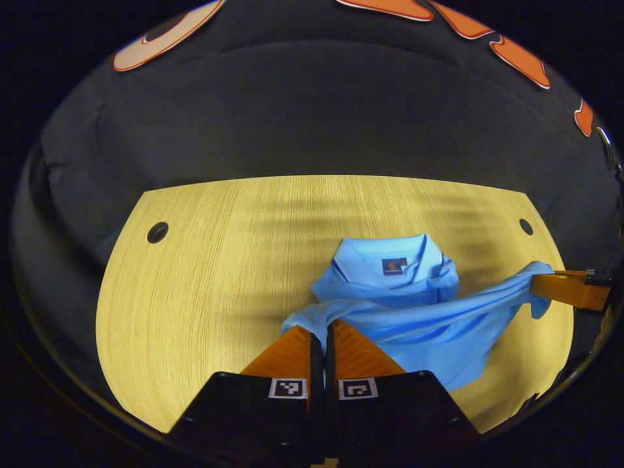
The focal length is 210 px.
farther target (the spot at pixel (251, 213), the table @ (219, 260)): spot at pixel (251, 213)
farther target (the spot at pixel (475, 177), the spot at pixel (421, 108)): spot at pixel (475, 177)
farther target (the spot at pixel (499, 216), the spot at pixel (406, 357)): spot at pixel (499, 216)
